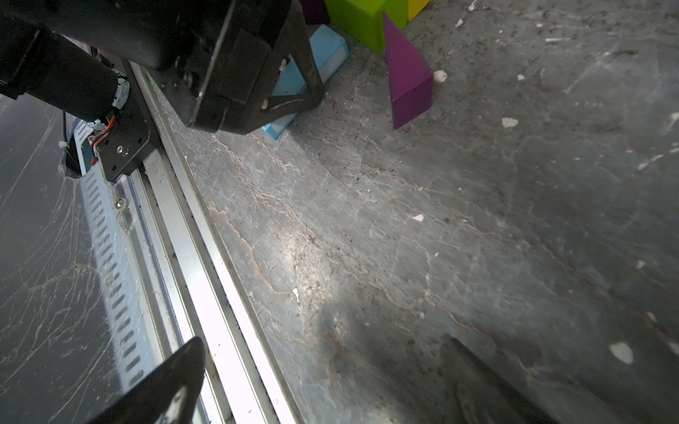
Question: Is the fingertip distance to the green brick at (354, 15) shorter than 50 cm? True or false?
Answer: true

